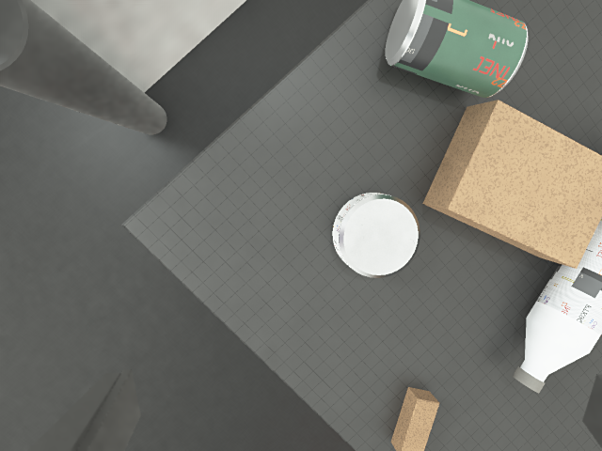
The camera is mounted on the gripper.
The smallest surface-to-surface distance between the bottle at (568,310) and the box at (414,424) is 8.8 centimeters.
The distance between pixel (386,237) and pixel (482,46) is 19.2 centimeters.
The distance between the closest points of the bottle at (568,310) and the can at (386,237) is 16.0 centimeters.
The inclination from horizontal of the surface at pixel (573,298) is 52°.
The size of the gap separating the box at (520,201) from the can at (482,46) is 0.5 centimeters.
